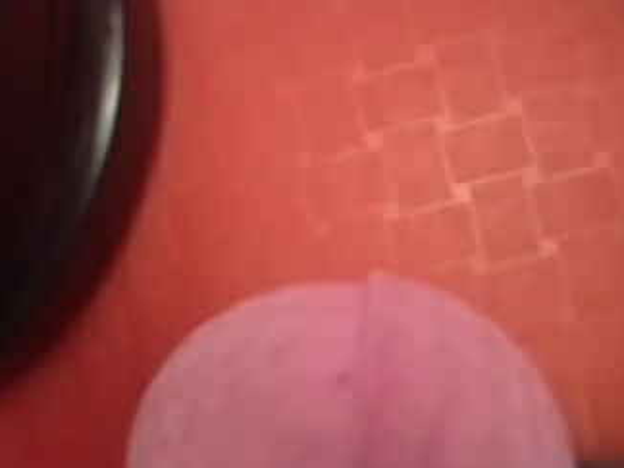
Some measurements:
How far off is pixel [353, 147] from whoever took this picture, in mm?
Approx. 75mm.
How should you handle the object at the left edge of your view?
Take hold of its smooth curved edge gently but firmly, as the glossy surface may be slippery.
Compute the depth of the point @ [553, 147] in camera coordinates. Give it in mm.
Approx. 72mm.
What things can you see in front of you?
I can see a rounded pink thing with a seam-like line, part of a glossy black object with a curved edge, and a red surface with a woven-looking pattern.
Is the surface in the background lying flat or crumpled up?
It is lying flat.
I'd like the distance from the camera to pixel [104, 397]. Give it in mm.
Approx. 75mm.
